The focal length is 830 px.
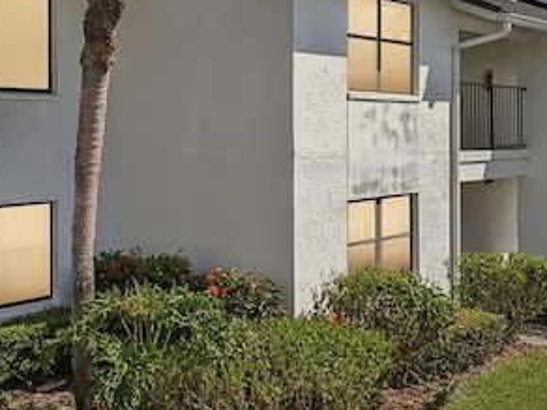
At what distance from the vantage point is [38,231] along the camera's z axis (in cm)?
1233

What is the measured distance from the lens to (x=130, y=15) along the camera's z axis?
1356 cm

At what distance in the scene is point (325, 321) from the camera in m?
11.2

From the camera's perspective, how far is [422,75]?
1506 cm

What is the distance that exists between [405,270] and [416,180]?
1.59 m

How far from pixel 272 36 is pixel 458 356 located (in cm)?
543

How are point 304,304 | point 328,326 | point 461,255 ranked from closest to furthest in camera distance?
point 328,326 < point 304,304 < point 461,255

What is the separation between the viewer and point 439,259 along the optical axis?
51.3ft

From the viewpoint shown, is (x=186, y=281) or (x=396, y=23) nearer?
(x=186, y=281)

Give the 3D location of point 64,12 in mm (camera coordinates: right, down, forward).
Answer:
(-3195, -2959, 12313)

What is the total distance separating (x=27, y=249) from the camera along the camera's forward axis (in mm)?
12184

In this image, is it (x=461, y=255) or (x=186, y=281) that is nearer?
(x=186, y=281)

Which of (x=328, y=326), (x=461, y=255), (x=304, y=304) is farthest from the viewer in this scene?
(x=461, y=255)

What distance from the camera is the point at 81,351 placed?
10.1 m

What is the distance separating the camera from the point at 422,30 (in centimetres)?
1504

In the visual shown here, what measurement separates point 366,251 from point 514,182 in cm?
724

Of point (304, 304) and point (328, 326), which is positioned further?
point (304, 304)

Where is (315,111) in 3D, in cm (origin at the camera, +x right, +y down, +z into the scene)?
(62, -142, 1254)

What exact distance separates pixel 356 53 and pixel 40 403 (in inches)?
291

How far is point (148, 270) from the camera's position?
12.3 meters

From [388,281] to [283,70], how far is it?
338 centimetres

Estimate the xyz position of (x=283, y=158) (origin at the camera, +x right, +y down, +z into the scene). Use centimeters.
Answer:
(14, -69, 1222)

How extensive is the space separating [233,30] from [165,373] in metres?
5.94
